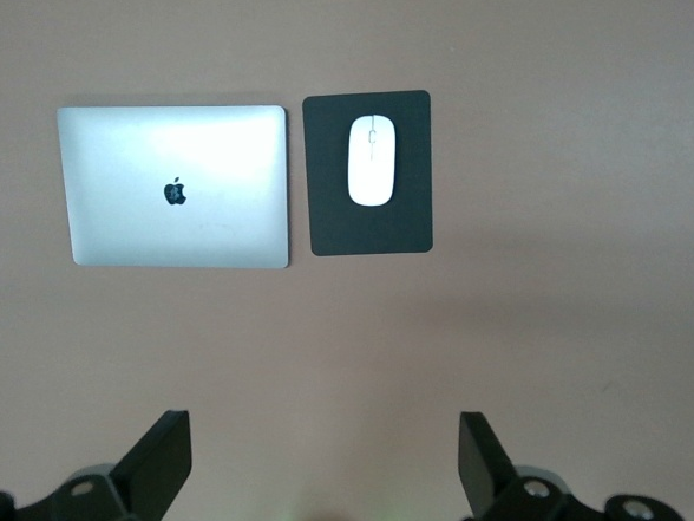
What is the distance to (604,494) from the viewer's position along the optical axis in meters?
0.67

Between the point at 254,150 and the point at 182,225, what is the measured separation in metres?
0.14

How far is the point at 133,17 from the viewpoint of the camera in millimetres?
582

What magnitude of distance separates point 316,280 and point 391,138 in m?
0.21

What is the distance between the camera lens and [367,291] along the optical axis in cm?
63.2

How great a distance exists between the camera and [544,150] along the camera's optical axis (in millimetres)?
586

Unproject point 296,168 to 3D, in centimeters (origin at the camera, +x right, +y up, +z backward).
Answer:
(-6.6, 12.2, -60.6)

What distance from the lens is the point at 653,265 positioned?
1.985 ft

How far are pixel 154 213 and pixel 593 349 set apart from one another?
2.083 ft

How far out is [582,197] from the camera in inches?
23.38

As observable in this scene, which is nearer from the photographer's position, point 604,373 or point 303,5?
point 303,5

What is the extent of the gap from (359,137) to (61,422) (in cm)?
61.4

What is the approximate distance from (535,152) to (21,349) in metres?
0.78

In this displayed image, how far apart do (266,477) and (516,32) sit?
0.71 meters

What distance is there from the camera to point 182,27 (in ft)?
1.91

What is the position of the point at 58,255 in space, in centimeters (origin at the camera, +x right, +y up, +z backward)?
(-40.7, 0.7, -64.6)

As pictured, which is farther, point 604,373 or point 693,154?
point 604,373

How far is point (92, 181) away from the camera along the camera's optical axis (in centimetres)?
62.0

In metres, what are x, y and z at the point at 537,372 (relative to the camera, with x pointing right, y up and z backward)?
(0.270, -0.159, -0.641)

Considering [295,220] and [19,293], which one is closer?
[295,220]

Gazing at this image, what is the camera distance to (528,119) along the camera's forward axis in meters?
0.58
